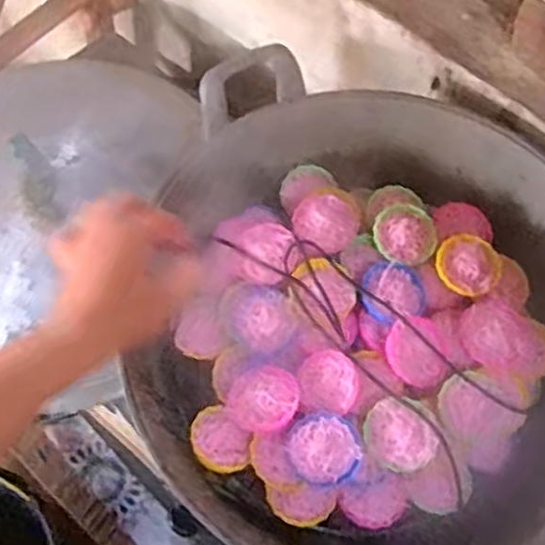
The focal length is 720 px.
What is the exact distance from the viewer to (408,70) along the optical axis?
0.805 m

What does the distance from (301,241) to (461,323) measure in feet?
0.561

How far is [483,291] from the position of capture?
69.0cm

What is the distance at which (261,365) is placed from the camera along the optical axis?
25.65 inches

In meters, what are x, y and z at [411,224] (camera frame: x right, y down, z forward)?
(0.136, -0.047, 0.701)

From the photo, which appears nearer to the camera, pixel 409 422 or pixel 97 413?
pixel 409 422

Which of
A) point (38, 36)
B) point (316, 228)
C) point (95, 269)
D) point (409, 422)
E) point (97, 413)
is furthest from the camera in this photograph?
point (38, 36)

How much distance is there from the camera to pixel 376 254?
2.316 feet

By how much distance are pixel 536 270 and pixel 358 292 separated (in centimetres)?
19.5

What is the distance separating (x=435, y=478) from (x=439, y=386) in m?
0.080

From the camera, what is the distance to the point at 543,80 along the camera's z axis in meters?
0.748

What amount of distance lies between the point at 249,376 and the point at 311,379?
0.056 meters

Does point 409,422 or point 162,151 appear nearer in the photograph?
point 409,422

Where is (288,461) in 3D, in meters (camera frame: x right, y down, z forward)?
(0.014, 0.162, 0.621)

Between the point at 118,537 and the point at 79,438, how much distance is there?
0.125 m

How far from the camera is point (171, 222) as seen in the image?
1.548ft

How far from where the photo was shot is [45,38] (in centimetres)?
100.3

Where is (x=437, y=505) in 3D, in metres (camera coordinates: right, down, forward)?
(0.144, 0.203, 0.634)

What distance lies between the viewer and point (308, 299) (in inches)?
26.23

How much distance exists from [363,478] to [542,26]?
0.468 m

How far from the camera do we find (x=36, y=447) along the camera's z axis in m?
0.866

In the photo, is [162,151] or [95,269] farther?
[162,151]

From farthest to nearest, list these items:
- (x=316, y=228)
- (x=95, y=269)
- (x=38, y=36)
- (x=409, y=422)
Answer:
(x=38, y=36)
(x=316, y=228)
(x=409, y=422)
(x=95, y=269)
